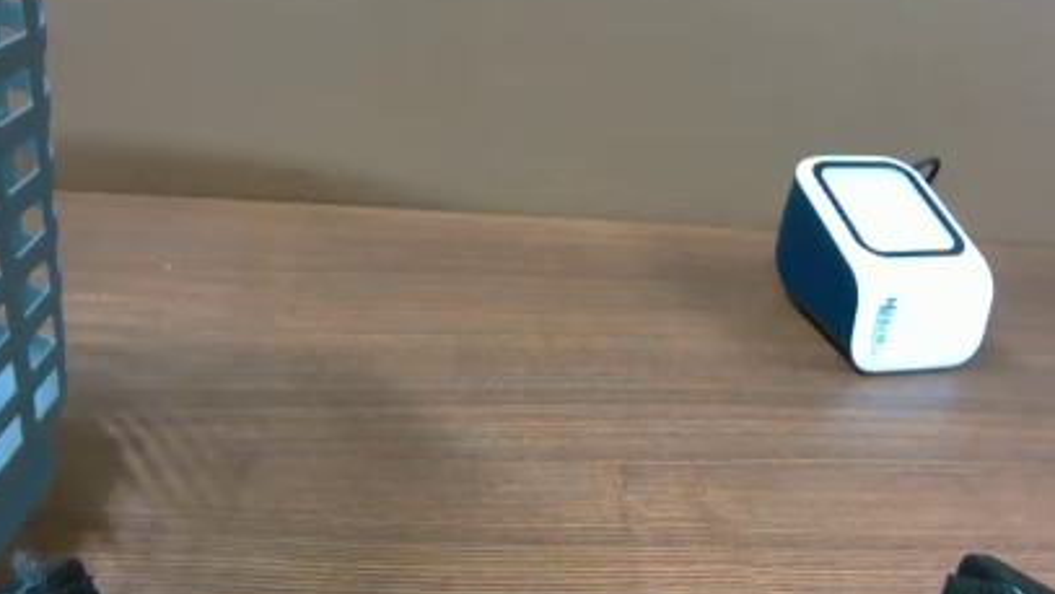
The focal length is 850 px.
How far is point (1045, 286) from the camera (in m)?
0.602
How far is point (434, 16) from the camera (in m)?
0.558
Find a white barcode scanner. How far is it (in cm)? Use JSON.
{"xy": [882, 268], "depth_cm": 45.8}
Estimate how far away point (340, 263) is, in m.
0.543
